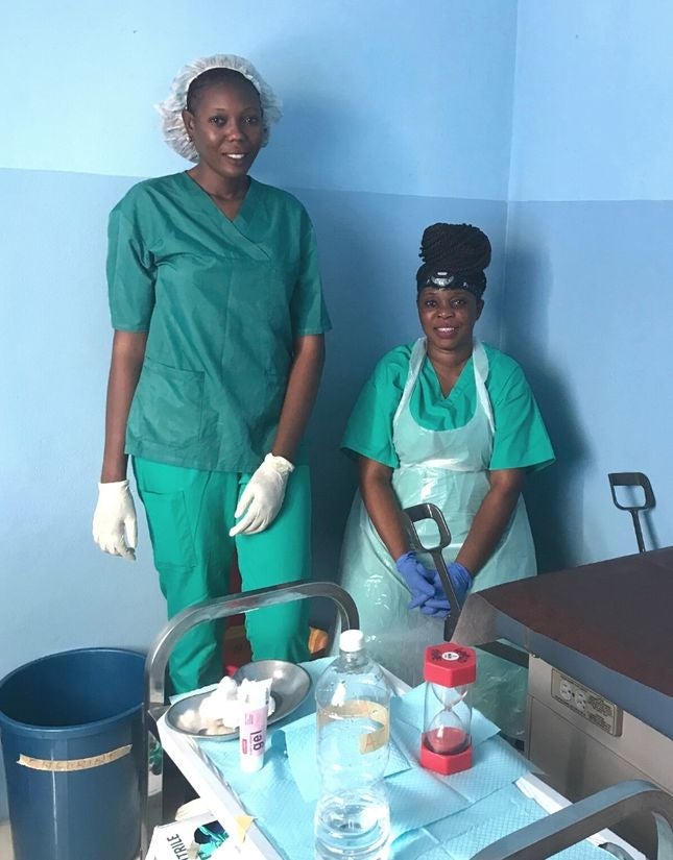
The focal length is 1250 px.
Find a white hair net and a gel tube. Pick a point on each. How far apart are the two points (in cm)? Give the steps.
White hair net: pixel (181, 100), depth ≈ 224.8 cm
Gel tube: pixel (254, 722), depth ≈ 170.2 cm
Difference across the image ≈ 100.6 cm
Depth difference = 224.8 - 170.2 = 54.6 cm
Total distance = √(difference across the image² + depth difference²) = √(100.6² + 54.6²) = 114.5 cm
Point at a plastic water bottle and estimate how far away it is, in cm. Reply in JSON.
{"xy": [352, 755], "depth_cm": 166.9}
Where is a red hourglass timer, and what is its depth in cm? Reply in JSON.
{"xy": [448, 708], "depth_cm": 174.0}
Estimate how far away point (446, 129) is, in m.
2.754
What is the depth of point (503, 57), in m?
2.779
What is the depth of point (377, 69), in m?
2.633
